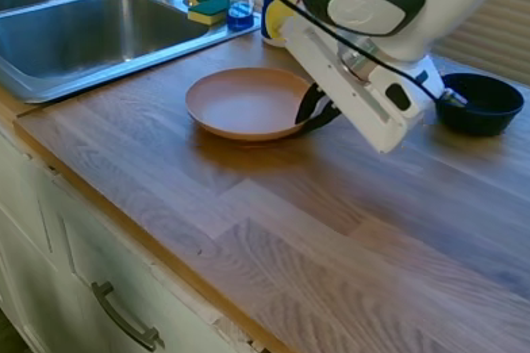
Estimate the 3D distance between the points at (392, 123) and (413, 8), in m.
0.16
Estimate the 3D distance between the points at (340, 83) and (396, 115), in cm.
8.0
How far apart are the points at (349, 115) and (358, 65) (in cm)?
8.8
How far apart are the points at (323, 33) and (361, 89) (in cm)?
7.7
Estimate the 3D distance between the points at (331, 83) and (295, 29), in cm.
7.7
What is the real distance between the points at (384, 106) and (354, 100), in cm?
3.9
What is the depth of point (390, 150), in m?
0.61
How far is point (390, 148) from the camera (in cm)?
60.6
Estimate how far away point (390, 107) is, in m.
0.57
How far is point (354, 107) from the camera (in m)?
0.62
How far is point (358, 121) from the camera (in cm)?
62.5
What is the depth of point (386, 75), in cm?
54.8
